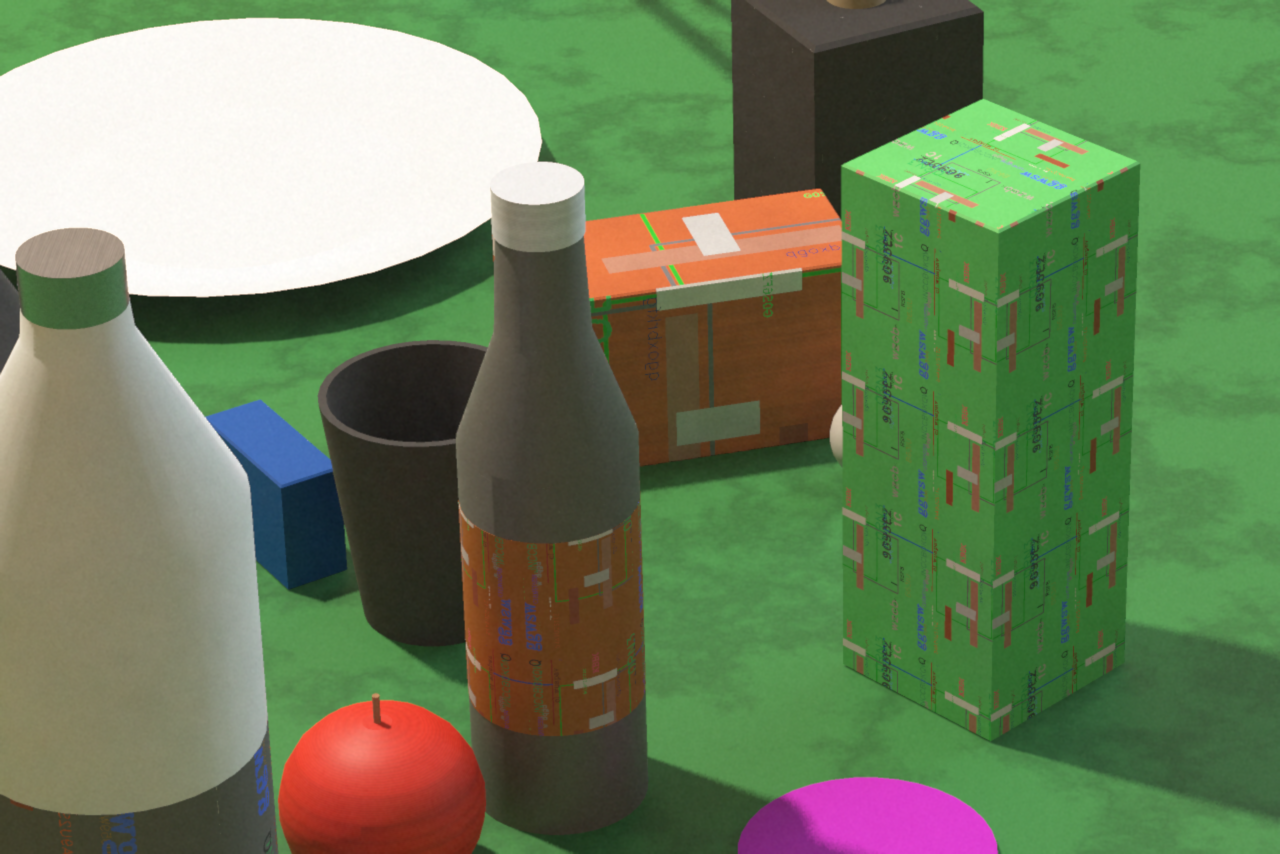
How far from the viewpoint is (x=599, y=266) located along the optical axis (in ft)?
5.76

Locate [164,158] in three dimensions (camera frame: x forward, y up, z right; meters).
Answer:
(2.009, 0.116, -0.206)

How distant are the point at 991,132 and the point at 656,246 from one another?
0.762ft

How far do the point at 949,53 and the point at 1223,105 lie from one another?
21.6 cm

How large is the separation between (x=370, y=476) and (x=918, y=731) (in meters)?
0.21

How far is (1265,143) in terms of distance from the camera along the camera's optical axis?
200.4 centimetres

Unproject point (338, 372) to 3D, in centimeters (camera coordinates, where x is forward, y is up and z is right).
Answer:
(166.2, 2.0, -10.8)

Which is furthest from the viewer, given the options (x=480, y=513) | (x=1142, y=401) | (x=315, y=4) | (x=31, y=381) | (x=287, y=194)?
(x=315, y=4)

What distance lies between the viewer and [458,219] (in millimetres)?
1923

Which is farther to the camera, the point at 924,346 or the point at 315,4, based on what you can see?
the point at 315,4

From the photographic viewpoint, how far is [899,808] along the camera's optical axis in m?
1.57

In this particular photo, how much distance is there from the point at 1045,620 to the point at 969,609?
0.03 metres

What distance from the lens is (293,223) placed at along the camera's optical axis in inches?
76.87

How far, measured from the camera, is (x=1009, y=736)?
1.61 m

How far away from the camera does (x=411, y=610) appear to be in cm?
166.0

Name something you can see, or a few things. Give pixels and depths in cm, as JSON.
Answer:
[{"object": "box", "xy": [286, 495], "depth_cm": 168.5}]

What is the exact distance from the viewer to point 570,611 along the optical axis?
4.989 ft

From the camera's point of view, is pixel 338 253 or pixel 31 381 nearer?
pixel 31 381
